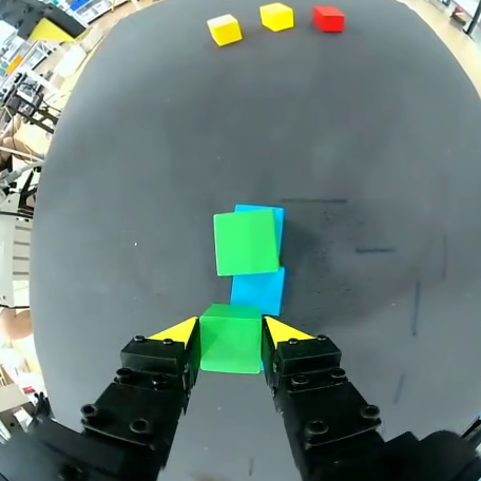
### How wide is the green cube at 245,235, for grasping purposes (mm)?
Looks like 28 millimeters.

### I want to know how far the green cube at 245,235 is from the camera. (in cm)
Somewhere near 10.4 centimeters.

